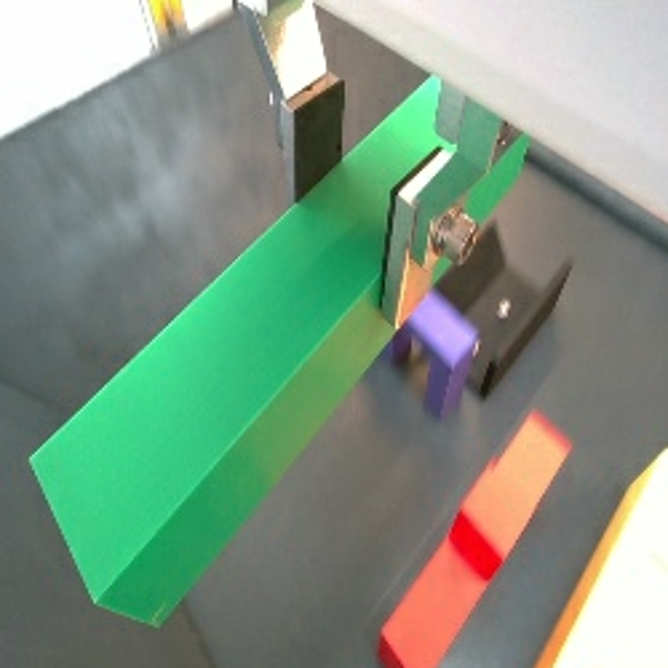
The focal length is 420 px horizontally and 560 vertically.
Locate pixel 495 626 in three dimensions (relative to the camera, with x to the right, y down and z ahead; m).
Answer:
(0.116, 0.158, 0.299)

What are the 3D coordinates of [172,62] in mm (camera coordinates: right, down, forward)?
(-163, -205, 417)

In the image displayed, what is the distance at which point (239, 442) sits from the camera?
12.6cm

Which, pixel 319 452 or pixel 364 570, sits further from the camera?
pixel 319 452

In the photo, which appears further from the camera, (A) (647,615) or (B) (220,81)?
(B) (220,81)

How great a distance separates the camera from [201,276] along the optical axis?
42.8 centimetres

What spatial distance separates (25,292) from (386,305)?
355 mm

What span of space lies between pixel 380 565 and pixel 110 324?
29.2 cm

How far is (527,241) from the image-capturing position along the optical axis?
1.566ft

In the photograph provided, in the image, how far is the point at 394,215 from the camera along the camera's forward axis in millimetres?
132

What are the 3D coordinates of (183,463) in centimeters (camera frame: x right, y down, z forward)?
(-4.4, 2.8, 12.1)

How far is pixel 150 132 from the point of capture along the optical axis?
15.98 inches

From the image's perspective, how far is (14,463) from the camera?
0.30 m

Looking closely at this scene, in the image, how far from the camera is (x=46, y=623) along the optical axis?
243 millimetres

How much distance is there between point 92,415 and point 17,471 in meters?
0.24

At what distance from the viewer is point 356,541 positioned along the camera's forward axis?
1.087ft

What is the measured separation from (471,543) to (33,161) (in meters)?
0.42

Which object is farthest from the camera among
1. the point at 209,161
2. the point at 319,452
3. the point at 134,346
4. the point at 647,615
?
the point at 209,161

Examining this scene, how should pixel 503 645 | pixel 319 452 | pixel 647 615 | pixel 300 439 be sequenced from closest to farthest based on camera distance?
pixel 300 439 < pixel 647 615 < pixel 503 645 < pixel 319 452

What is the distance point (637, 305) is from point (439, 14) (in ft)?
1.53

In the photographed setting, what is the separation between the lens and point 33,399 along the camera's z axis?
35.7 cm

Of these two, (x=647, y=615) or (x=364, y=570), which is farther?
(x=364, y=570)

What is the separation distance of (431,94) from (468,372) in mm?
238
